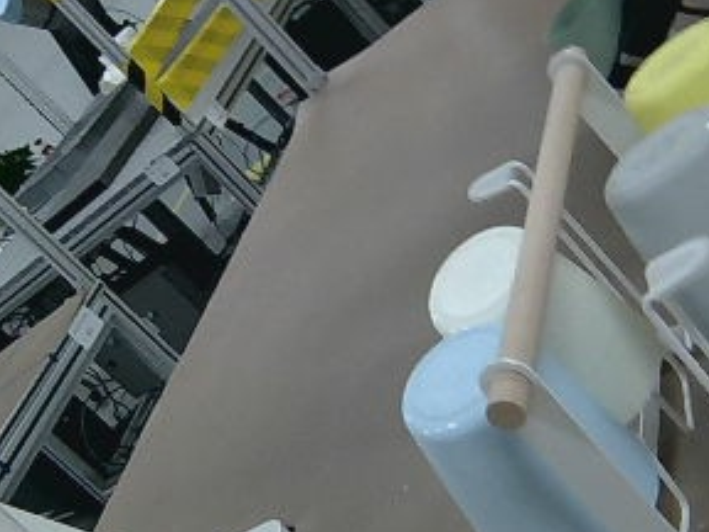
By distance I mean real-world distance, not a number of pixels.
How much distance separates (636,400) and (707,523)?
8.4cm

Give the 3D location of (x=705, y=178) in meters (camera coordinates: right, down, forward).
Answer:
(0.128, -0.032, 0.430)

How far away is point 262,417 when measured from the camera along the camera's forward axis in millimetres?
988

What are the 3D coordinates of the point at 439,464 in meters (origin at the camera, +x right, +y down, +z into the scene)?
(0.032, 0.075, 0.433)

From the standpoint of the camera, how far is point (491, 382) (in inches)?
14.92

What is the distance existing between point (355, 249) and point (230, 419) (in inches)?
8.58

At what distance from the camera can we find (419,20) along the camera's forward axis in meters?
1.650

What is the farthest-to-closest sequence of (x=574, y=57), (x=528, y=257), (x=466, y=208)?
1. (x=466, y=208)
2. (x=574, y=57)
3. (x=528, y=257)

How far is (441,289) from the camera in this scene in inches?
19.63

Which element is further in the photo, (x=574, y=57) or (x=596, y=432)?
(x=574, y=57)

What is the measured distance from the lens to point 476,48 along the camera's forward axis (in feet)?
4.409

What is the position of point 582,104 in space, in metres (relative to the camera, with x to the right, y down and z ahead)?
(0.104, -0.074, 0.534)

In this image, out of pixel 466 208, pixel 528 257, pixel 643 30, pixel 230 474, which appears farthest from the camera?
pixel 466 208

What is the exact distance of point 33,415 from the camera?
5.998ft

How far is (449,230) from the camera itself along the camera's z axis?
1.001 metres

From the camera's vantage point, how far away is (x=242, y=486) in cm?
90.9

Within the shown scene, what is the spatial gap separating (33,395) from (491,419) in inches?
62.63

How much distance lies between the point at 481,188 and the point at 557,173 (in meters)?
0.087

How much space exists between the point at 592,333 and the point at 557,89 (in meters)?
0.126

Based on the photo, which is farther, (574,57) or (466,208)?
(466,208)

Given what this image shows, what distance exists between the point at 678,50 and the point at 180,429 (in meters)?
0.718

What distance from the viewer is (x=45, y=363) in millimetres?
1915

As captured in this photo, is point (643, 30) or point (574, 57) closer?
point (574, 57)
